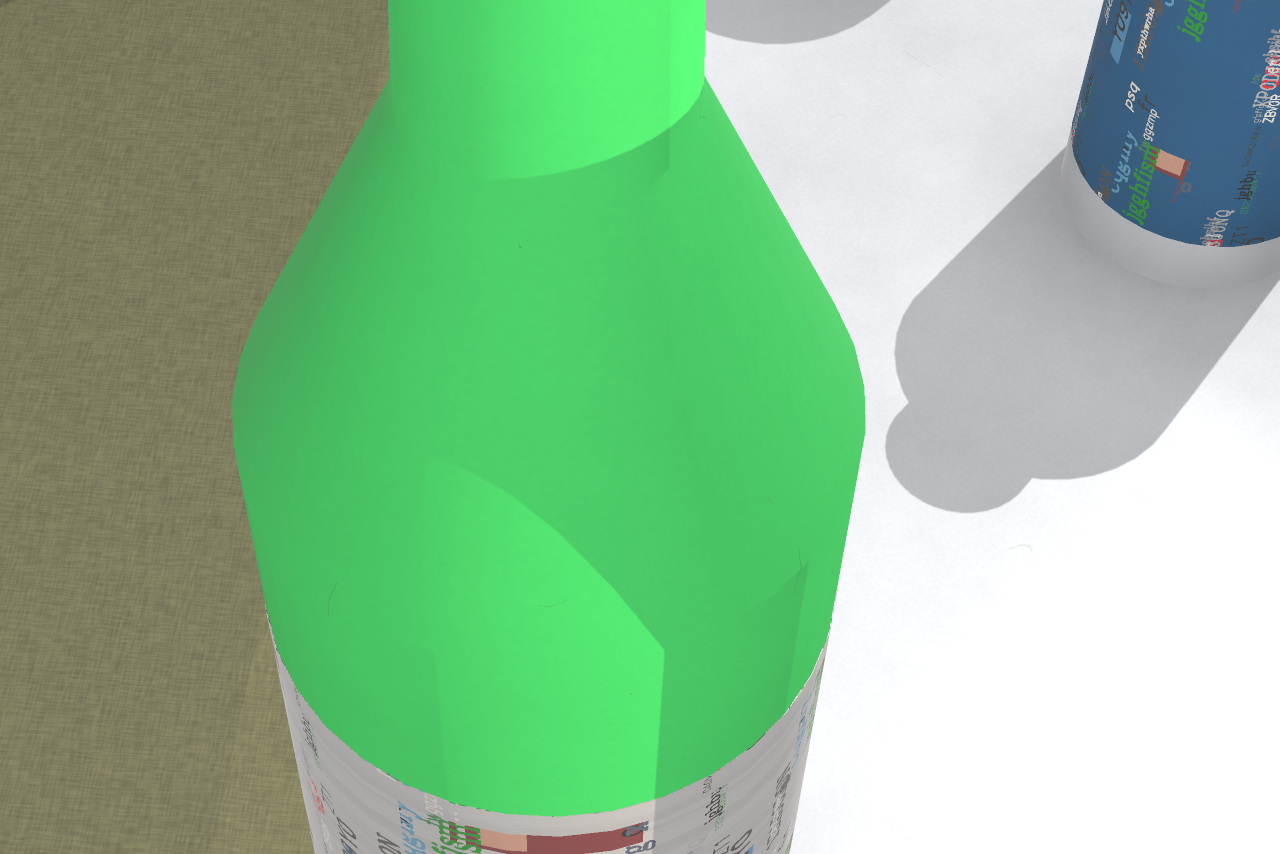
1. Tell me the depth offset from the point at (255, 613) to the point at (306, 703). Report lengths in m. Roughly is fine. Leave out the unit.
-1.2
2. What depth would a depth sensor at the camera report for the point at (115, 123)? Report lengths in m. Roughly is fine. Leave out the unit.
1.8
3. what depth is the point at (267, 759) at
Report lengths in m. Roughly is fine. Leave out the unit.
1.4
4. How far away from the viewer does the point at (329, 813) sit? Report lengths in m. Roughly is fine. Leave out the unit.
0.3
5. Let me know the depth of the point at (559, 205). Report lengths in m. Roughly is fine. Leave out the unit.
0.2
